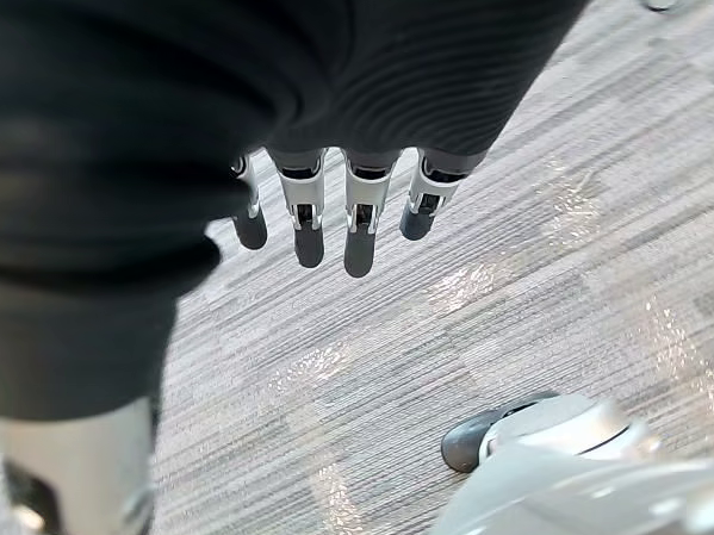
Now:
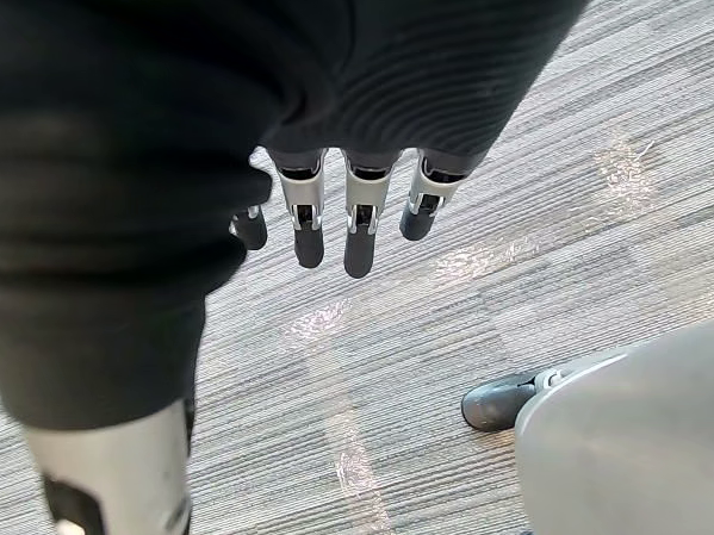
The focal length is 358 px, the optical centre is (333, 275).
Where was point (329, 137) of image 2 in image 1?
on the gripper
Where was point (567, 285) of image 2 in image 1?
[527, 316]
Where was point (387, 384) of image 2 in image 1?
[368, 432]
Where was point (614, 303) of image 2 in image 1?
[574, 330]
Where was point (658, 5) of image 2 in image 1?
[584, 39]
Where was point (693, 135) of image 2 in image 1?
[629, 160]
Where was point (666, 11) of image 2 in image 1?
[593, 44]
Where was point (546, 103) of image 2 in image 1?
hidden
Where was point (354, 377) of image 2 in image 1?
[334, 428]
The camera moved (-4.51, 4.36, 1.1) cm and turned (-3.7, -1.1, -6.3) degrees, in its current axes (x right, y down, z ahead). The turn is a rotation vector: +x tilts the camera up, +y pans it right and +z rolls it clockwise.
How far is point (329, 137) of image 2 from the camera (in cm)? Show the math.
Same point in image 1: it moves with the camera, so can't triangulate
Depth by eye ≈ 7.7 cm
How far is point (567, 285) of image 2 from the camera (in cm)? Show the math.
Same point in image 1: (527, 316)
Lens distortion: small
Corrected for the turn = (527, 316) rotated by (3.7, 1.1, 6.3) degrees = (530, 315)
Parallax in x = 530 - 567 = -37 px
Pixels from centre = 530 - 333 = 197 px
Depth = (focal length × move right - pixels from centre × move ahead) / parallax = (358 × (-4.51) - 197 × 1.1) / (-37) = (-1614.58 - 216.7) / (-37) = -1831.28 / (-37) = 49.5 cm
